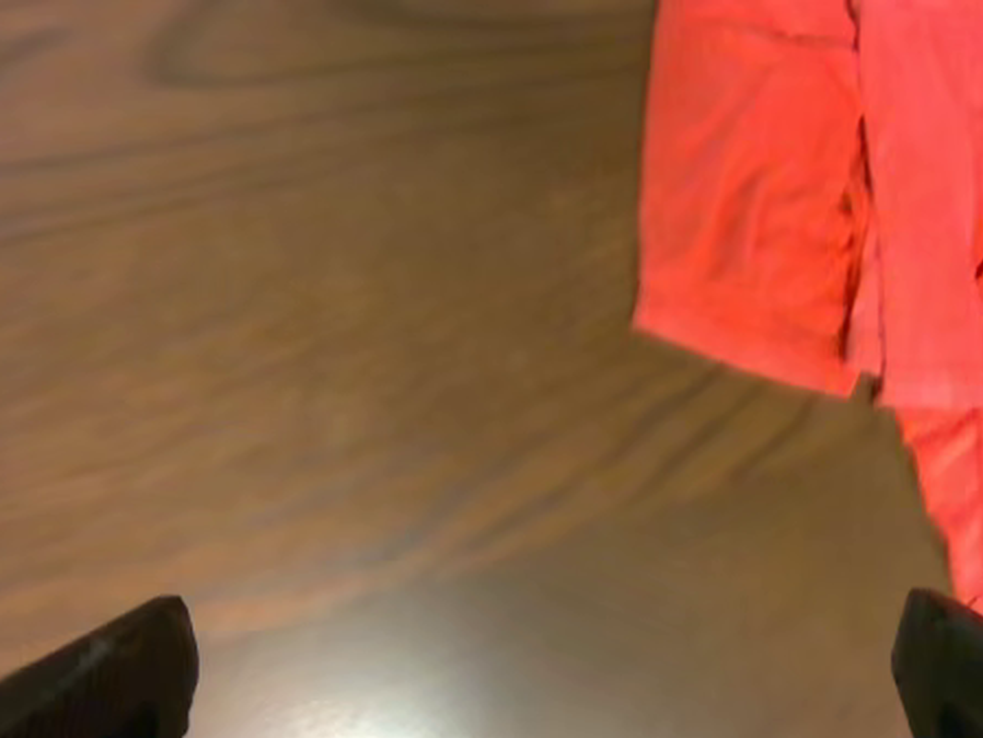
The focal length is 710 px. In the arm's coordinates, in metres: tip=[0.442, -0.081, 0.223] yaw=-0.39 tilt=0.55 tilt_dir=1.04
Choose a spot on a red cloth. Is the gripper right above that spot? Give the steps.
Red cloth: pixel (918, 228)
Where the gripper would land: (497, 526)
Error right in the picture ≈ 0.201 m
Error up in the picture ≈ 0.142 m
Picture right, in the arm's axes = (cos(yaw), sin(yaw)) = (cos(-0.39), sin(-0.39)) = (0.925, -0.380)
Picture up, in the arm's axes = (-sin(yaw), cos(yaw)) = (0.380, 0.925)
Move = error right × picture right + error up × picture up = 0.201 × (0.925, -0.380) + 0.142 × (0.380, 0.925) = (0.240, 0.055) m
Target = tip + move = (0.442, -0.081) + (0.240, 0.055) = (0.682, -0.026) m
Distance to move = √(0.240² + 0.055²) = 0.246 m
Lined up (within 0.02 m)? 0.246 ≥ 0.02, so no
